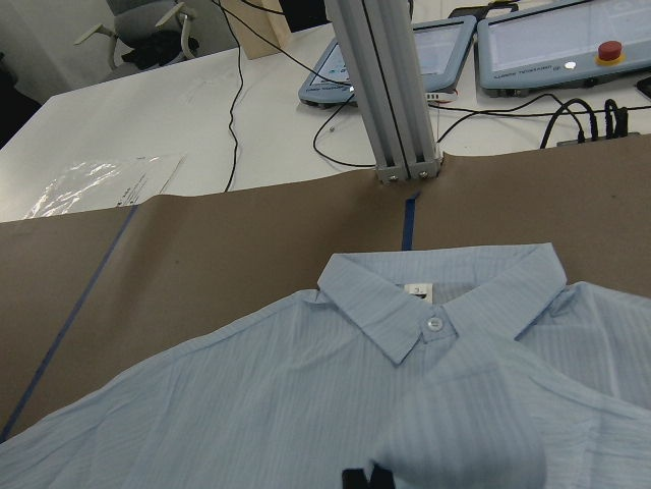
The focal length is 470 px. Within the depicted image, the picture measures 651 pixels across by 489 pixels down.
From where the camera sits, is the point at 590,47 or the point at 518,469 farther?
the point at 590,47

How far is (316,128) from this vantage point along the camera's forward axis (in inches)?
32.58

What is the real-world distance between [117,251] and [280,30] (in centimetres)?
68.4

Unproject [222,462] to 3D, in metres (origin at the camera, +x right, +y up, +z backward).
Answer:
(-0.080, -0.168, -0.361)

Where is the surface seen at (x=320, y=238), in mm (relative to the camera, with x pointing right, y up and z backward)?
(-6, 4, -491)

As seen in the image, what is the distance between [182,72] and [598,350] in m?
1.136

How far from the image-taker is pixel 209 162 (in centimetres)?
86.1

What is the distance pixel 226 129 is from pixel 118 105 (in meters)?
0.428

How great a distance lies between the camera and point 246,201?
573 millimetres

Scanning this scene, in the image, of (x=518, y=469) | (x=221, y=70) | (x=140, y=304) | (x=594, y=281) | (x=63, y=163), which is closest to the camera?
(x=518, y=469)

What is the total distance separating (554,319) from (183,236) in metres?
0.409

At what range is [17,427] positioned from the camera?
0.450 m

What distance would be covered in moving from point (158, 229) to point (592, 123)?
0.563 m

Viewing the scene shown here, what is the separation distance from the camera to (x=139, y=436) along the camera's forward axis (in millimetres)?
401

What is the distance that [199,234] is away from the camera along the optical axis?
1.831 feet

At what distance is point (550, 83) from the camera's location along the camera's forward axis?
67.0 cm

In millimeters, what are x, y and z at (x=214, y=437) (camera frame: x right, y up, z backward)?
(-91, -156, -378)

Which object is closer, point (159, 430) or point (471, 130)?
point (159, 430)

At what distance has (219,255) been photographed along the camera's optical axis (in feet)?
1.719

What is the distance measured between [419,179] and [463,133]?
0.232 m

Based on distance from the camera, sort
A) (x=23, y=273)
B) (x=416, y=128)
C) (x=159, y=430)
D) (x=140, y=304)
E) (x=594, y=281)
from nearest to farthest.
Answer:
1. (x=594, y=281)
2. (x=159, y=430)
3. (x=416, y=128)
4. (x=140, y=304)
5. (x=23, y=273)

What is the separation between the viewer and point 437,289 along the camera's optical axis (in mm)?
404

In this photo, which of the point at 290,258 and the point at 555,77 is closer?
the point at 290,258
